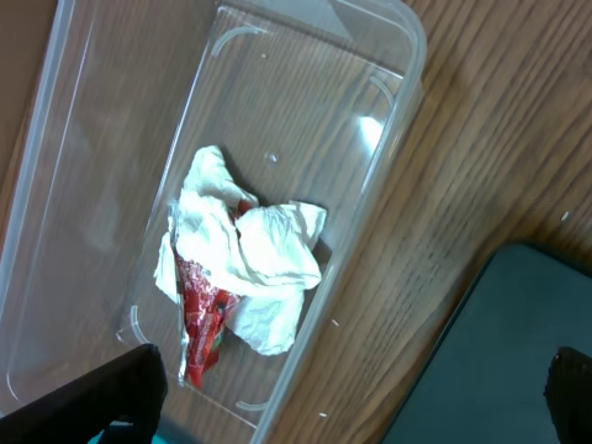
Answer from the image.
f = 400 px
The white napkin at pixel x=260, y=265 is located 17.6 cm from the end effector's fingertips.
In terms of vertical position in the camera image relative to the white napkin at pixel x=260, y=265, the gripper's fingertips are further down.
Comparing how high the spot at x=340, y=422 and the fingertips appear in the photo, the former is lower.
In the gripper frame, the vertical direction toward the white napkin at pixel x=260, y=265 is down.
